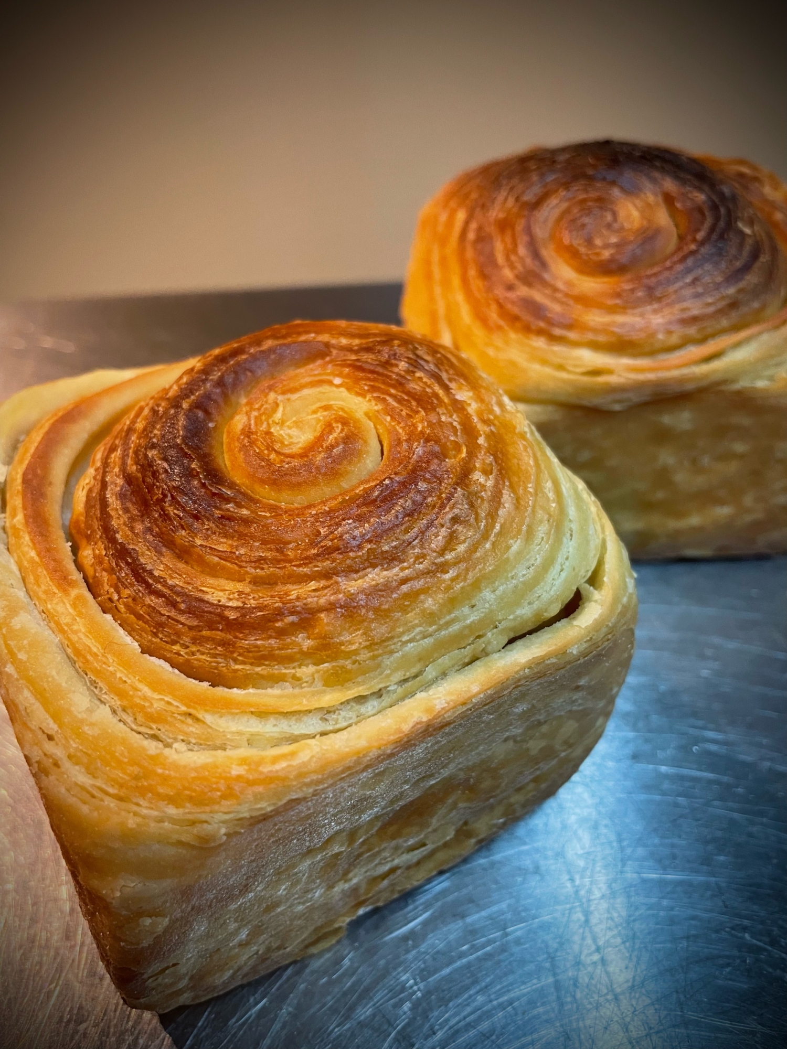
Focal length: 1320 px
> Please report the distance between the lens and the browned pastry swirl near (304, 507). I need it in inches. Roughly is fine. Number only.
9
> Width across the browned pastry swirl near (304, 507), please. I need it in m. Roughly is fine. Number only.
0.08
